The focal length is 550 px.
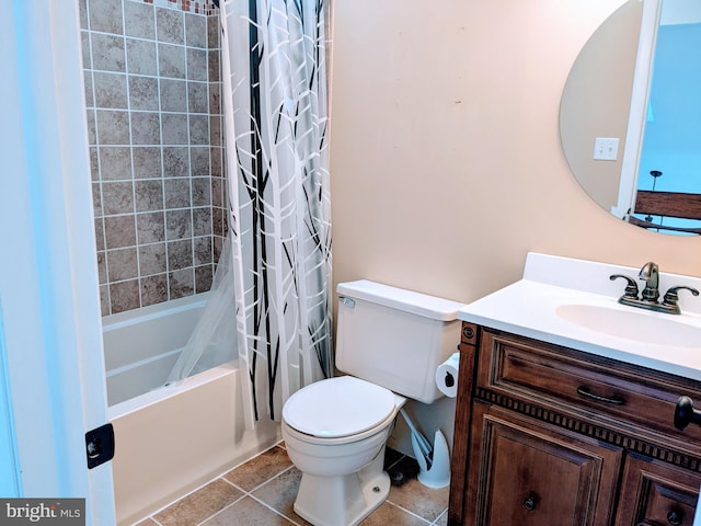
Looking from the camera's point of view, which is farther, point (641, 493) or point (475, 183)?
point (475, 183)

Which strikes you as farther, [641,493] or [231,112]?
[231,112]

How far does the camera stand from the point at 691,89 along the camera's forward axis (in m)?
1.59

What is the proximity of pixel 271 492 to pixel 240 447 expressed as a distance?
10.2 inches

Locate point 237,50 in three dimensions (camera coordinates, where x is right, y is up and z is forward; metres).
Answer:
(-0.41, 0.76, 1.96)

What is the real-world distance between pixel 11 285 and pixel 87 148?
0.56 feet

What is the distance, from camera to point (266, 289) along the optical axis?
2.22 m

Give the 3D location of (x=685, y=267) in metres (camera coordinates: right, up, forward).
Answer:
(1.01, -0.01, 1.65)

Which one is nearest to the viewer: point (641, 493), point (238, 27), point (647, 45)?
point (641, 493)

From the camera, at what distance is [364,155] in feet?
7.60

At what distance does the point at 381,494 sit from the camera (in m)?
2.14

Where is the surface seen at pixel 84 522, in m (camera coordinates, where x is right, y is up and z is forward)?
(-0.34, -0.33, 0.70)

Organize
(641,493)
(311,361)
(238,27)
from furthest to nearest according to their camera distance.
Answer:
(311,361) → (238,27) → (641,493)

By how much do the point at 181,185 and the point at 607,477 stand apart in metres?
2.28

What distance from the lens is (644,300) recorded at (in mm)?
1662

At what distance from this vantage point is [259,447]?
2.43 m

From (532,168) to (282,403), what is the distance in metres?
1.40

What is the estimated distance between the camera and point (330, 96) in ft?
7.77

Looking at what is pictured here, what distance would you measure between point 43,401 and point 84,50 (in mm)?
2210

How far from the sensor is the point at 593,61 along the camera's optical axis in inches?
68.0

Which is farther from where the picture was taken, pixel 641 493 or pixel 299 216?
pixel 299 216

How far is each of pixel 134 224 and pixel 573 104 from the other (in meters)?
2.01

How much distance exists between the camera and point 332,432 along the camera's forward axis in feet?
6.02
